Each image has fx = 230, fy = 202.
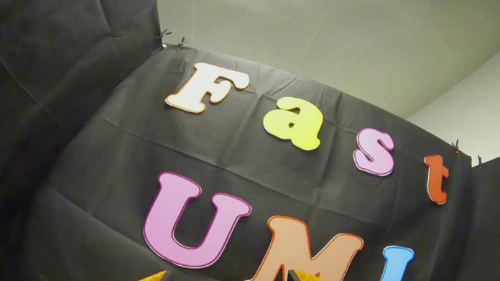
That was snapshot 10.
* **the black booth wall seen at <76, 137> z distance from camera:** 67.2 cm
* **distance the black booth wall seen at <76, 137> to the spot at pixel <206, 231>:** 61.9 cm
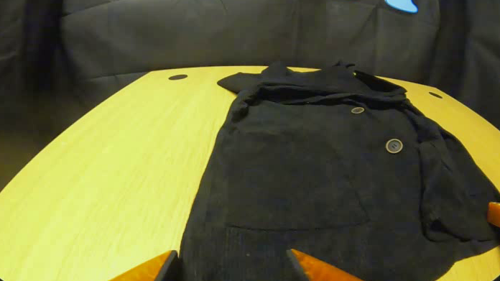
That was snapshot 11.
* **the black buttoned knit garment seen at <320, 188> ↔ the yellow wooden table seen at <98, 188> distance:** 20.0 cm
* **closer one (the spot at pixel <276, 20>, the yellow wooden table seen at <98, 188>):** the yellow wooden table seen at <98, 188>
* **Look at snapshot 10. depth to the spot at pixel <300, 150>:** 76.8 cm
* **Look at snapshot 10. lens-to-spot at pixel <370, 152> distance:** 76.3 cm
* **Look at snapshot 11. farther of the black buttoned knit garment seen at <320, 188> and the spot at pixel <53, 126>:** the spot at pixel <53, 126>
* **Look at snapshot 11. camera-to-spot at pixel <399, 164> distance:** 18.4 cm
